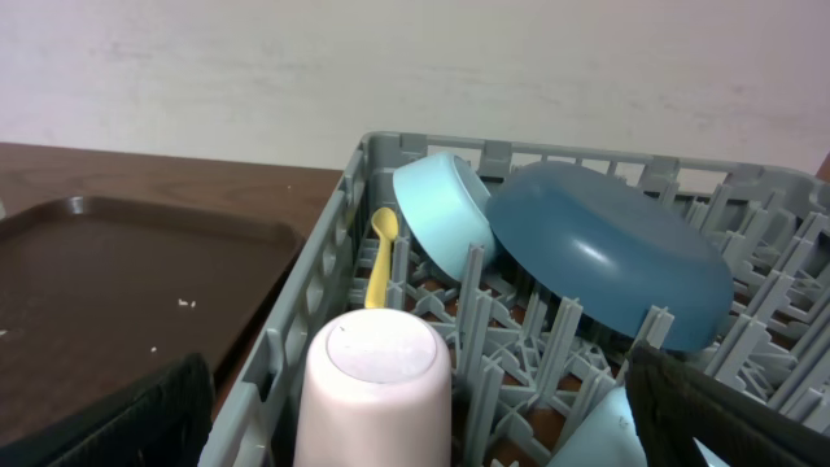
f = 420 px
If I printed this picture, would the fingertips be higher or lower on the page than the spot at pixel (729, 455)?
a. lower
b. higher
b.
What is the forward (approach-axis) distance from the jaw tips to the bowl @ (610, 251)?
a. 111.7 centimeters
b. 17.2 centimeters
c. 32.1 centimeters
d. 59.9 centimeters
b.
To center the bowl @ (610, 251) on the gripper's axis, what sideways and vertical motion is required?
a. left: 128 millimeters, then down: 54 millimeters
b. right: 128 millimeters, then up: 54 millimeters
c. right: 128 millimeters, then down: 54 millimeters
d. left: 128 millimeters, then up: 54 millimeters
c.
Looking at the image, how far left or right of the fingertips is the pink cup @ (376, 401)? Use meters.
Left: 0.012 meters
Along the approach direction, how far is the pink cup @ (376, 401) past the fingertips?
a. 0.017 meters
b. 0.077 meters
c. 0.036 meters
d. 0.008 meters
c.
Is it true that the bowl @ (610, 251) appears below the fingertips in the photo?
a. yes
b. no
b.
